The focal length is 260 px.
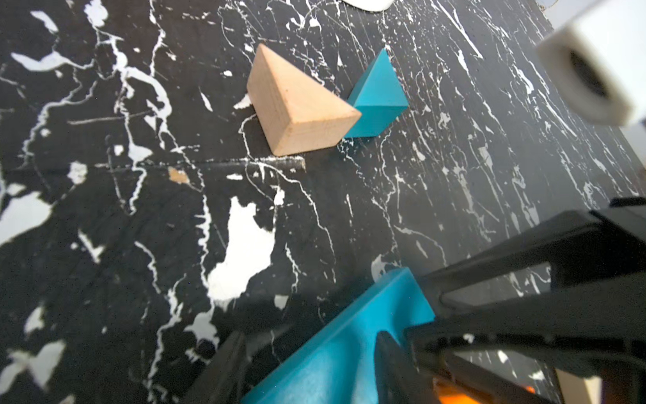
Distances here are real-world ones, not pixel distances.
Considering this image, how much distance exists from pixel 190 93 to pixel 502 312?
154 millimetres

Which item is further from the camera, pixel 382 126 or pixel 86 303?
pixel 382 126

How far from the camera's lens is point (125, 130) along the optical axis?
10.5 cm

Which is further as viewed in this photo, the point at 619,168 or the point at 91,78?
the point at 619,168

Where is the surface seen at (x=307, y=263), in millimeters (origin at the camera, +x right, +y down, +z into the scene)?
(-8, 26, 122)

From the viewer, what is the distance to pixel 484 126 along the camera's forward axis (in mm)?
245

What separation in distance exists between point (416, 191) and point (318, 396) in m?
0.13

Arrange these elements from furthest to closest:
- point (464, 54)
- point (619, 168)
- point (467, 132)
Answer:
point (619, 168) → point (464, 54) → point (467, 132)

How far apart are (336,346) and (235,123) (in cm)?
10.3

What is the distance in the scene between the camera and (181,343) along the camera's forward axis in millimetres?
91

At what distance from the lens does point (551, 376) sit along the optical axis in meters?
0.17

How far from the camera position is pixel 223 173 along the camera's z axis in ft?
0.39

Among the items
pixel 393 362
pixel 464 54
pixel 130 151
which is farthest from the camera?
pixel 464 54

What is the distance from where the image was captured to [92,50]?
0.357ft

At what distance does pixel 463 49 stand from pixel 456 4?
0.275 ft

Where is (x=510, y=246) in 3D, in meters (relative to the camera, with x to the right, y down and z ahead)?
(0.080, 0.018, 0.116)

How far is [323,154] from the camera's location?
0.484 feet

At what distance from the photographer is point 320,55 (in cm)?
17.5

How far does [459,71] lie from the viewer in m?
0.26

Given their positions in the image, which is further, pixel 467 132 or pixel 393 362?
pixel 467 132

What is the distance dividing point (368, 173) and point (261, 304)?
92 millimetres

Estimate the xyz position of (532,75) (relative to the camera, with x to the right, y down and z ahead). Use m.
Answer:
(0.271, -0.154, 0.350)

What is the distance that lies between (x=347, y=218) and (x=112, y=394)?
110 mm
